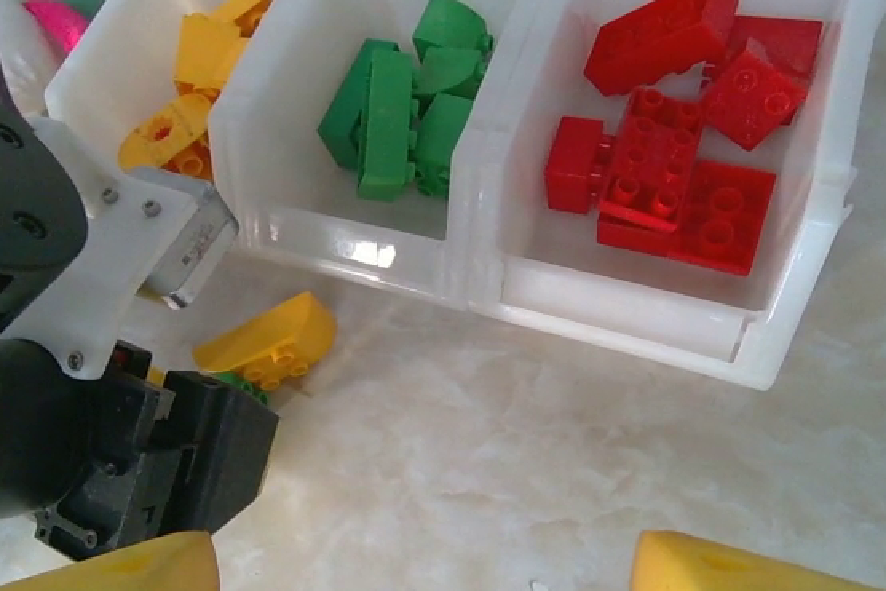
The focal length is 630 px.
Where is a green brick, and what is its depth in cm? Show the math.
Location: (337, 128)
Edge pixels: (334, 157), (374, 41)
Size in pixels = sqrt((374 - 334)^2 + (157 - 41)^2) = 123 px
Physical size: about 6.6 cm
Depth = focal length * physical size / size in pixels = 630 * 6.6 / 123 = 33.8 cm
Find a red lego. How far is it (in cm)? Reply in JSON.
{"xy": [674, 32], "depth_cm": 27.0}
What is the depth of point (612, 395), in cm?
26.8
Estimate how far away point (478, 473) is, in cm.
27.0
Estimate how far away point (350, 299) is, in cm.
32.0
